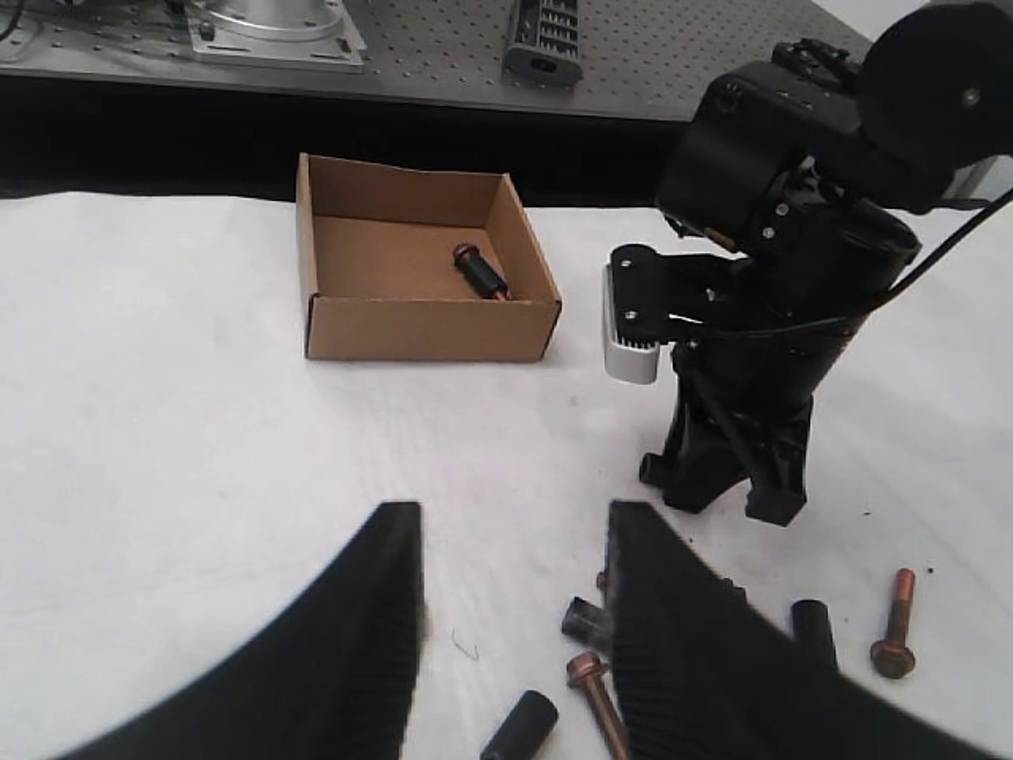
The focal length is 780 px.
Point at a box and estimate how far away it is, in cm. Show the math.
Location: (429, 330)
Edge pixels: (299, 257), (546, 260)
Size in the image = sqrt((546 - 299)^2 + (260 - 257)^2) = 247 px
Real size ≈ 15.5 cm
Distance = focal length * real size / size in the image = 780 * 15.5 / 247 = 48.9 cm
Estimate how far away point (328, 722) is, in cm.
6.4
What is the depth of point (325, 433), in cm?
42.3
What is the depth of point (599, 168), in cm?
72.5
